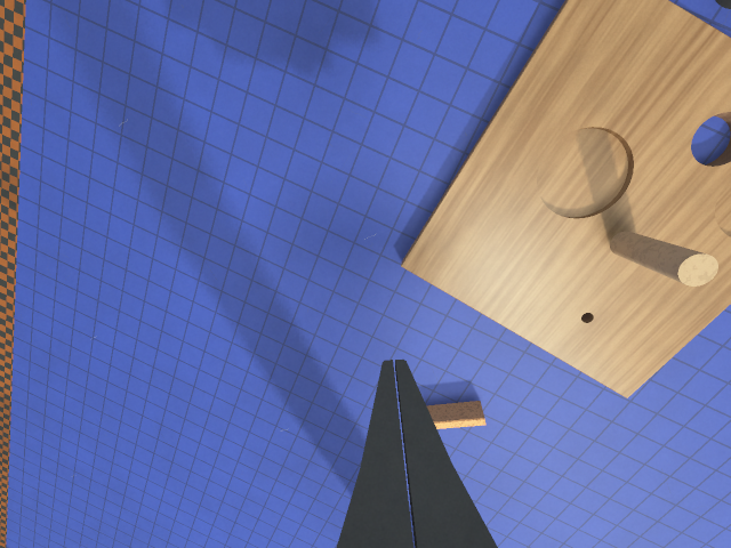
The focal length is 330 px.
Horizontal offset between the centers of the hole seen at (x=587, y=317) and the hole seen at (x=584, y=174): 9.8 cm
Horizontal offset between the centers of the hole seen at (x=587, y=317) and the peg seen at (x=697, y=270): 5.5 cm
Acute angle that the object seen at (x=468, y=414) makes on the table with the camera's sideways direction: 14 deg
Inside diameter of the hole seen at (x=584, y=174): 5.5 cm
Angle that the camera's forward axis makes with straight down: 20 deg
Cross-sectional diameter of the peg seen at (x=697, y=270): 1.6 cm
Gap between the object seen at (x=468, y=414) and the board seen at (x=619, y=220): 7.0 cm
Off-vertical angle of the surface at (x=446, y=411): 0 deg
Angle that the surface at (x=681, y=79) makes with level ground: 0 deg
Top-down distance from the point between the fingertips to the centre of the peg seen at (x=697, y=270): 14.1 cm
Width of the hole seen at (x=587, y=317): 0.8 cm
